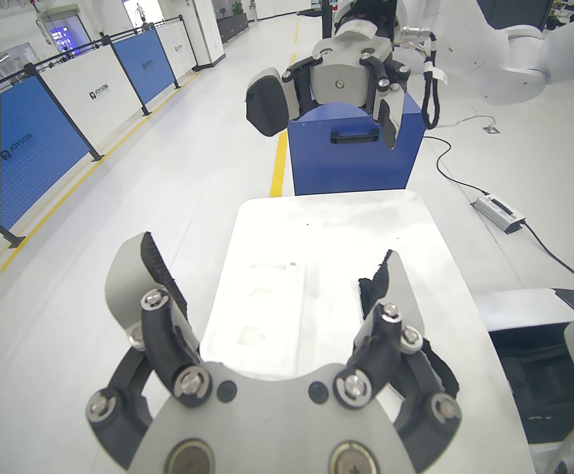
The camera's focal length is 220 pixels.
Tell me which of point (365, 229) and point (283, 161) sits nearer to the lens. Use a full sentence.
Of point (365, 229) and point (283, 161), nearest the camera position is point (365, 229).

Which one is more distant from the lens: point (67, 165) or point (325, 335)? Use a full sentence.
Looking at point (67, 165) and point (325, 335), the one further back is point (67, 165).

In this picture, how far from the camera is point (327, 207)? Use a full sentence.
The estimated depth of point (327, 207) from the camera is 0.70m.

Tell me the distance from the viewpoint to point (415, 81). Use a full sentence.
Looking through the camera, point (415, 81) is about 2.87m away.

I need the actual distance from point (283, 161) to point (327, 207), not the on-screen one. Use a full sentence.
distance from point (283, 161) to point (327, 207) is roughly 1.50m

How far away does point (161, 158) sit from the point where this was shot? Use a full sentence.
In this image, the depth of point (161, 158) is roughly 2.50m.

